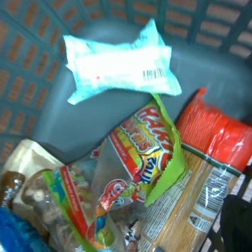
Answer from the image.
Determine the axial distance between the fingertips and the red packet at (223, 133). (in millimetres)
Roughly 110mm.

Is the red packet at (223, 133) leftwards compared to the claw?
No.

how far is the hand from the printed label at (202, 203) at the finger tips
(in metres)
Distance is 0.15m.

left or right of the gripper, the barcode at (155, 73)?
Right, I think.

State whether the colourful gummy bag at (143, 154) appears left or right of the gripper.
Right, judging by the image.

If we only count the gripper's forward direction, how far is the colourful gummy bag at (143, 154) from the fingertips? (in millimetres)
About 98mm, forward only.

